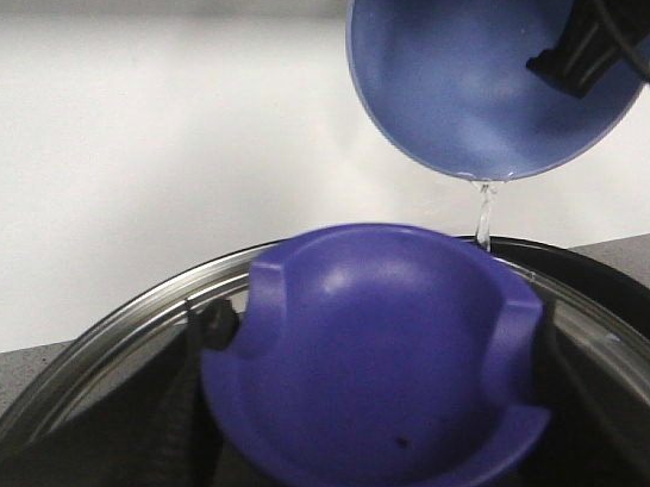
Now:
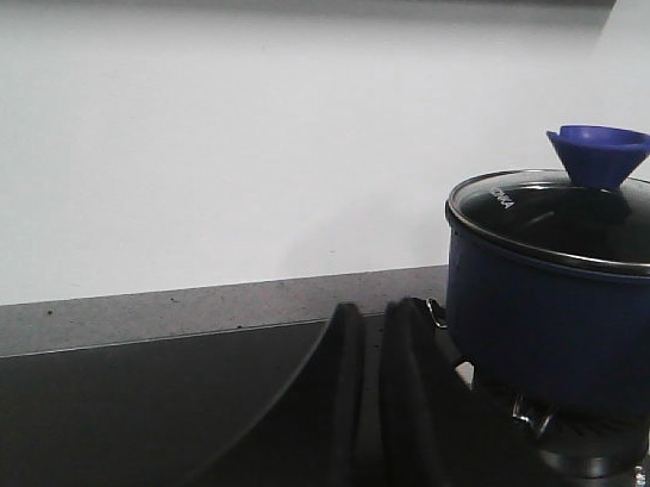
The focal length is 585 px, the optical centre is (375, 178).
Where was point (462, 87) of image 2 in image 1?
hidden
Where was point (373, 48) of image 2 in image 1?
[278, 54]
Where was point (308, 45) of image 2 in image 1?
[197, 54]
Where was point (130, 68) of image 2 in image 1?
out of view
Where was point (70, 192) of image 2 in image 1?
out of view
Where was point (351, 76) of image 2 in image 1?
[253, 88]
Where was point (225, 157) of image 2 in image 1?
[99, 190]
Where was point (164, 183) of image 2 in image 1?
[22, 225]
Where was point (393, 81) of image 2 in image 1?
[304, 91]
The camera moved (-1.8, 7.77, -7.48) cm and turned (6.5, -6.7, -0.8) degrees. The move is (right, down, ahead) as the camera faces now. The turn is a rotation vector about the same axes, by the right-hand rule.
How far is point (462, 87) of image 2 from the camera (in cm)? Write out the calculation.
Match in image 1: hidden, so can't triangulate
Estimated depth ≈ 58.8 cm
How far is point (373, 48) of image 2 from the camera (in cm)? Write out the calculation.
Match in image 1: (278, 54)
Lens distortion: small
Without the rotation = (278, 54) rotated by (-6.5, 6.7, 0.8) degrees = (350, 122)
Shift in y = 122 − 48 = 74 px
Pixels from centre = 122 − 178 = -56 px
Depth = (focal length × move down − pixels from centre × move ahead) / shift = (585 × 7.77 − (-56) × (-7.48)) / 74 = (4545.45 − 418.88) / 74 = 4126.57 / 74 = 55.8 cm
